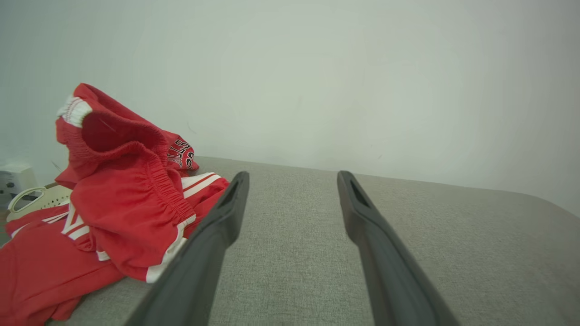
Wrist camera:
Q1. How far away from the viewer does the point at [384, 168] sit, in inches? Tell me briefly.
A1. The distance from the camera to the point at [384, 168] is 25.5 in.

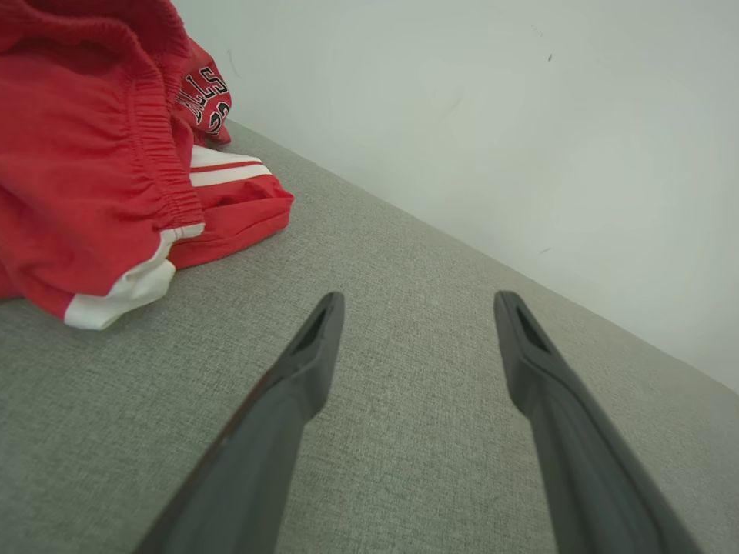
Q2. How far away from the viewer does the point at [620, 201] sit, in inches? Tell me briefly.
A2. The distance from the camera to the point at [620, 201] is 21.1 in.

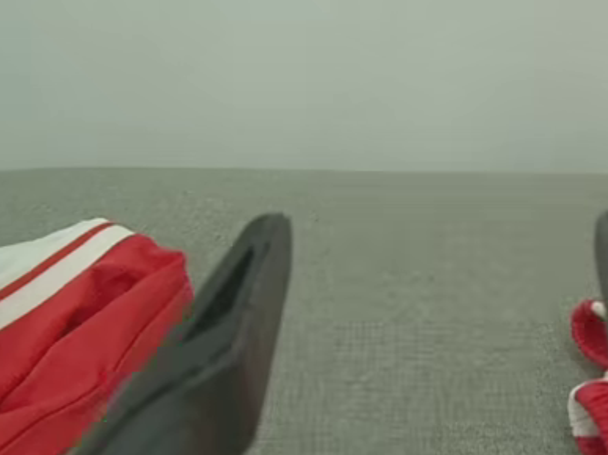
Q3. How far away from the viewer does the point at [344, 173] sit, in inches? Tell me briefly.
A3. The distance from the camera to the point at [344, 173] is 18.0 in.

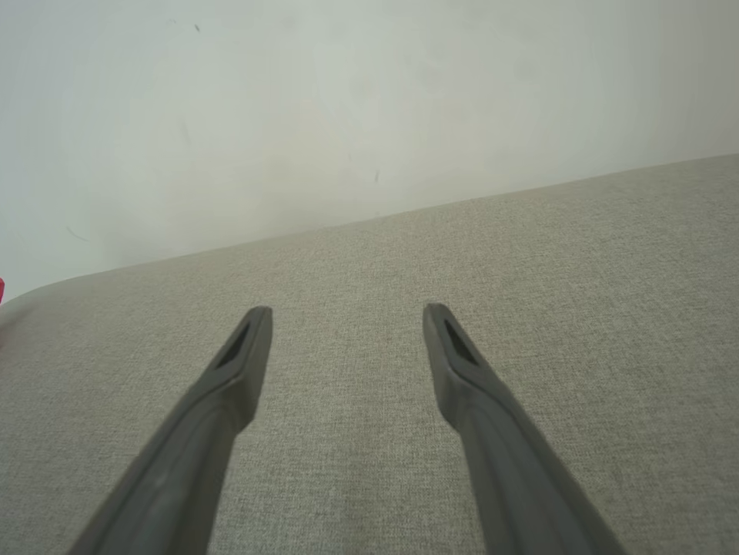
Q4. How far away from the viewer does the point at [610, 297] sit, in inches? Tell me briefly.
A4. The distance from the camera to the point at [610, 297] is 8.4 in.

